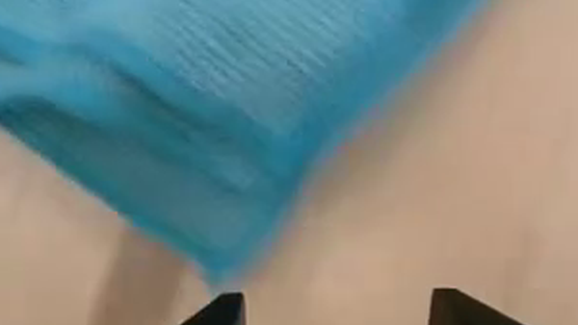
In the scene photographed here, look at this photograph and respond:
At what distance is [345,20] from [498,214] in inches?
2.22

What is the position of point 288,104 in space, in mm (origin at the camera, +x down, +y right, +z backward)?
(-12, 0, -139)

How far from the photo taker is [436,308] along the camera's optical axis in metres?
0.099

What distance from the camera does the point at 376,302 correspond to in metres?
0.140

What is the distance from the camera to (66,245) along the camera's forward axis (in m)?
0.138

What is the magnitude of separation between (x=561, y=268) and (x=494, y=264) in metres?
0.016

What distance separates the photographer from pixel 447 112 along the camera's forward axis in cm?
14.6

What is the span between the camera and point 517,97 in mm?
147

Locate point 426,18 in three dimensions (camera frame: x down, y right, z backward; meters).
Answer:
(-0.033, 0.031, -0.146)

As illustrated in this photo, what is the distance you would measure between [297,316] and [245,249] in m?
0.019

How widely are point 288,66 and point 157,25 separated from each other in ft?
0.098

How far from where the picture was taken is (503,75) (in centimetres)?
14.7

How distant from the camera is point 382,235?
142mm

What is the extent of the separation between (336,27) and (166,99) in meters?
0.041

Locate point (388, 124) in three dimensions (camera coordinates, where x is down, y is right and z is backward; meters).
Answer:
(-0.009, 0.023, -0.145)

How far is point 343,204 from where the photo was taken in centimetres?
14.2

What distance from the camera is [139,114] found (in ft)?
0.452
